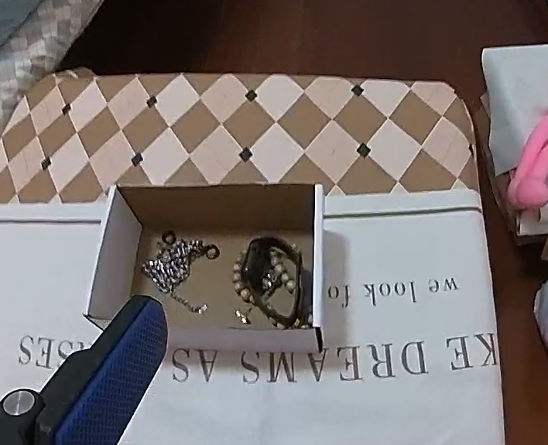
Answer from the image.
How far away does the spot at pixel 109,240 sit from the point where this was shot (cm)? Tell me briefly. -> The spot at pixel 109,240 has a depth from the camera of 38.5 centimetres.
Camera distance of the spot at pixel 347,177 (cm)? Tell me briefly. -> The range from the camera to the spot at pixel 347,177 is 46.2 centimetres.
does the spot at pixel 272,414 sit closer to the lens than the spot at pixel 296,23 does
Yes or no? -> yes
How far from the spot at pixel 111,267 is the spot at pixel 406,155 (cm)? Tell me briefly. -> From the spot at pixel 406,155 to the spot at pixel 111,267 it is 30.3 centimetres.
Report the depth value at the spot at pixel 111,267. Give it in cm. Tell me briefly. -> Looking through the camera, the spot at pixel 111,267 is about 38.7 centimetres away.
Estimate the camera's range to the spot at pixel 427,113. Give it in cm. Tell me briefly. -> Relative to the camera, the spot at pixel 427,113 sits at a depth of 49.2 centimetres.
